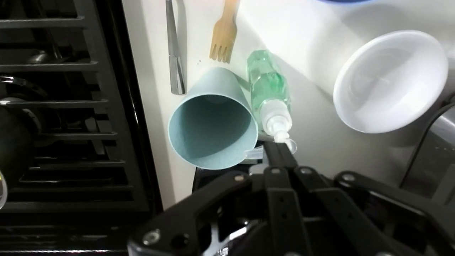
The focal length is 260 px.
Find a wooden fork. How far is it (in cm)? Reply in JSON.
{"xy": [225, 28], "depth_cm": 32.8}
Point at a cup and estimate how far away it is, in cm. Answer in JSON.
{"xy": [212, 126], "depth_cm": 33.5}
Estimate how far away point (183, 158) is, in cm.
27.1
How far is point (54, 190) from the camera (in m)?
0.434
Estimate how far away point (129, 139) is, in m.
0.379
